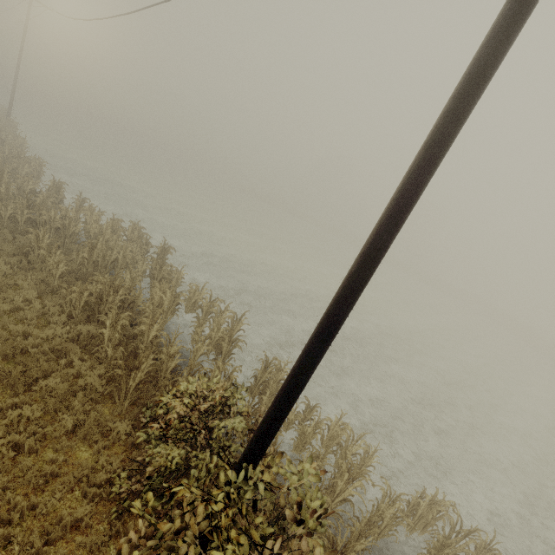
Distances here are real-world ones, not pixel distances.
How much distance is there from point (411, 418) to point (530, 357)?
112 ft

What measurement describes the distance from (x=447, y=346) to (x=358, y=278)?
1081 inches

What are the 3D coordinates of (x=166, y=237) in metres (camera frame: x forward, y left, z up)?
(20.75, 8.27, 3.02)

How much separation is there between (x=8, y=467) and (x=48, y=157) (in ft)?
101

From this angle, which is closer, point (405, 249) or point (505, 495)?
point (505, 495)

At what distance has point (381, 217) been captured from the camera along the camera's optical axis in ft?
9.27

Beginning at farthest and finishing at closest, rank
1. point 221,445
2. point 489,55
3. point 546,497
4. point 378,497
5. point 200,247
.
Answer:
point 200,247 > point 546,497 > point 378,497 > point 221,445 > point 489,55

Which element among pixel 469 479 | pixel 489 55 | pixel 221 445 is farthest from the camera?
pixel 469 479

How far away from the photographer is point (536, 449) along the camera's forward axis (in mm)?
15109

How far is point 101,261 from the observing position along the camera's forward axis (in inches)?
470

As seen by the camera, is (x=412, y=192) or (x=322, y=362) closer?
(x=412, y=192)

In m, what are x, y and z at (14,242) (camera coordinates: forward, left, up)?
(11.84, 11.23, 1.50)

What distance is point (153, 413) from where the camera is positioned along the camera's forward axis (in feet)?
22.2

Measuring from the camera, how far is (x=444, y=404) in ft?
50.1

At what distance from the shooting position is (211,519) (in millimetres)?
3898

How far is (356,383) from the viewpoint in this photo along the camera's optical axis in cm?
1354

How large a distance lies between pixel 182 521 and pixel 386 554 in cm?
614

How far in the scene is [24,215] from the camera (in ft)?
40.1

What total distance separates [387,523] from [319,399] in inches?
185

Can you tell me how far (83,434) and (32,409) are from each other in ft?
4.84

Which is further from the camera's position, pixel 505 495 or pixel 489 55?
pixel 505 495
